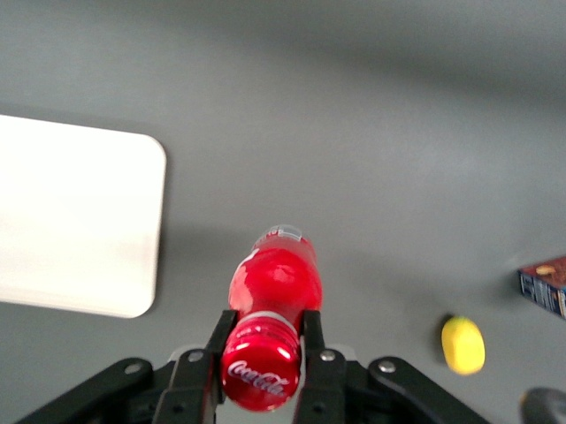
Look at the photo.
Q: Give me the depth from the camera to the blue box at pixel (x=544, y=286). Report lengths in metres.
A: 0.448 metres.
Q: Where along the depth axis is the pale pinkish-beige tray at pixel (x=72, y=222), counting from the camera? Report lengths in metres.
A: 0.463 metres.
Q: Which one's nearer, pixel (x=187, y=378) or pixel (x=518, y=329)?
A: Pixel (x=187, y=378).
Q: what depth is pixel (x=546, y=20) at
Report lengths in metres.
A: 0.434 metres.
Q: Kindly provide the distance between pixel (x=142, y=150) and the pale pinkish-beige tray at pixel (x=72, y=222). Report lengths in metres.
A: 0.141 metres.
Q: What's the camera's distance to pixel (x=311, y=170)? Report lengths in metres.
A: 0.456 metres.
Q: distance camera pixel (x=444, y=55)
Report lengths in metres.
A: 0.438 metres.
